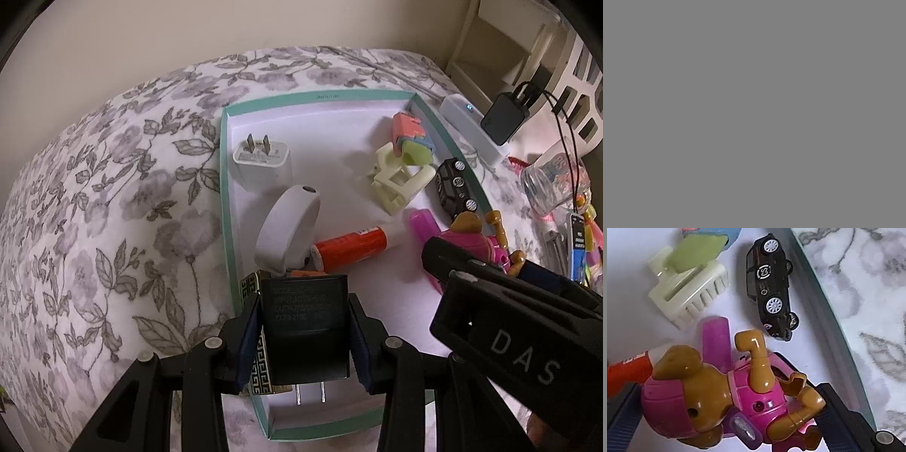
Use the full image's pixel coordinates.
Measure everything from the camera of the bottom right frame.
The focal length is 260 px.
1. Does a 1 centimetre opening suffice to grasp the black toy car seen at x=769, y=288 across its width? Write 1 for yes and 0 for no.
0
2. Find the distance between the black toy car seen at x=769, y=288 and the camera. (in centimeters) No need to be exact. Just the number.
16
